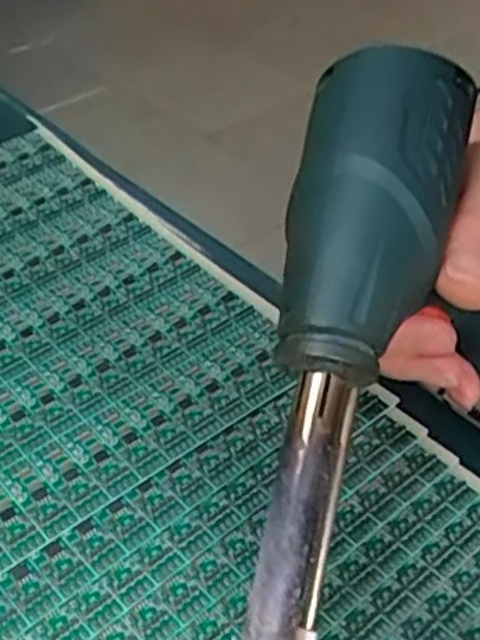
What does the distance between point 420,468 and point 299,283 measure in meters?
0.094

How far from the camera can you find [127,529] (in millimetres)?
232

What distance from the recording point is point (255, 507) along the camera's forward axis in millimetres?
244

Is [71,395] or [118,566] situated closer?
[118,566]

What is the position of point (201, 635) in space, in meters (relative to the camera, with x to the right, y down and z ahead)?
(-0.011, 0.091, 0.214)

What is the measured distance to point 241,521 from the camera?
0.240 meters

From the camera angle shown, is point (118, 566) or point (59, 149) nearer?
point (118, 566)

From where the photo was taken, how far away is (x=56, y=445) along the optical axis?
0.827 ft

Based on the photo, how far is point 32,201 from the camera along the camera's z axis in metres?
0.348

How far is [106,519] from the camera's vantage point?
0.233 meters

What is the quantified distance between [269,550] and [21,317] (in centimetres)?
15.3

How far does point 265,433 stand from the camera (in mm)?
264

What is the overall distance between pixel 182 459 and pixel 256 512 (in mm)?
30

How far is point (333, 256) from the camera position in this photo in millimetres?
207

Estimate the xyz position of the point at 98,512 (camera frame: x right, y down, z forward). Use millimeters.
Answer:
(-44, 60, 234)

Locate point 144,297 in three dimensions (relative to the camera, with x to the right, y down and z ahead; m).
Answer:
(-0.038, -0.008, 0.309)

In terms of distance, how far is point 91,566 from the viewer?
8.73 inches

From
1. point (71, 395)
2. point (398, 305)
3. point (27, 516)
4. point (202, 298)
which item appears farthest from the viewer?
point (202, 298)

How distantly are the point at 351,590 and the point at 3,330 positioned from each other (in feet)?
0.519

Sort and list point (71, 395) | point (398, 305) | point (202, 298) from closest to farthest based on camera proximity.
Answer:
point (398, 305) → point (71, 395) → point (202, 298)

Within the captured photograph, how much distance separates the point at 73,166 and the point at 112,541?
203mm

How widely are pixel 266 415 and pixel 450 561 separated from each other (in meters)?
0.076

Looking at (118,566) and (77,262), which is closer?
(118,566)
